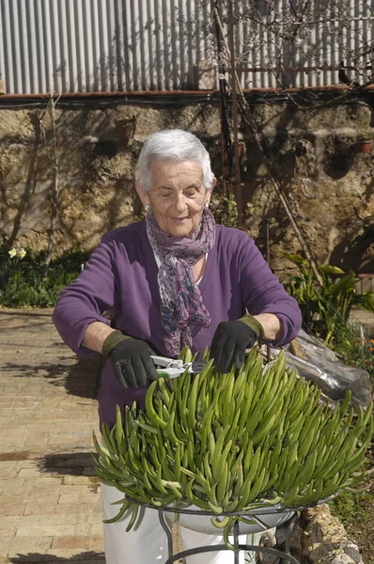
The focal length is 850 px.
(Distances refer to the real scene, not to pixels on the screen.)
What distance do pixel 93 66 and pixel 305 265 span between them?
4658mm

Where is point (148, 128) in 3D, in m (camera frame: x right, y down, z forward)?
(-0.54, -2.13, 11.82)

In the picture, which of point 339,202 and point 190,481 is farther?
point 339,202

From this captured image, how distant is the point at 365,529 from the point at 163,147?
249cm

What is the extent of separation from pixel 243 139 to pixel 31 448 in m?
6.89

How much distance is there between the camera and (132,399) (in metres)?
2.87

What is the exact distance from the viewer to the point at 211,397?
2.38 metres

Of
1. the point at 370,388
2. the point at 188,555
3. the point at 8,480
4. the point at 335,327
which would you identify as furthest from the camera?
the point at 335,327

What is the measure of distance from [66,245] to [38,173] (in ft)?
3.57

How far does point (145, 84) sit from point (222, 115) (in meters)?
1.31

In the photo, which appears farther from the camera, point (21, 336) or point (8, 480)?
point (21, 336)

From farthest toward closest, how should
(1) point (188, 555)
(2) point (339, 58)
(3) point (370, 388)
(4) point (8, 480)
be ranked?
(2) point (339, 58), (3) point (370, 388), (4) point (8, 480), (1) point (188, 555)

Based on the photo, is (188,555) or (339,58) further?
(339,58)

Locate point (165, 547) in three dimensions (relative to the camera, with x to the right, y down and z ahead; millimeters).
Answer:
(-71, 895, 2869)

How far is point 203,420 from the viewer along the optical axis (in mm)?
2229

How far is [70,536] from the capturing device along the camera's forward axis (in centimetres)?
440

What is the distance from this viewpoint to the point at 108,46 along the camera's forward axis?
11.7 metres

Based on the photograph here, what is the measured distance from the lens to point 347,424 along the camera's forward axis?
2350 millimetres

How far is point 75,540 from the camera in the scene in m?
4.35

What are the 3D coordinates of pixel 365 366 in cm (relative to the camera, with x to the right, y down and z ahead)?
(144, 68, 689)

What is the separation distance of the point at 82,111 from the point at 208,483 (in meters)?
10.2

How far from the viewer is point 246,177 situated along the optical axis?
11.7m

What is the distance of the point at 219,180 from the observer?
11.0 meters
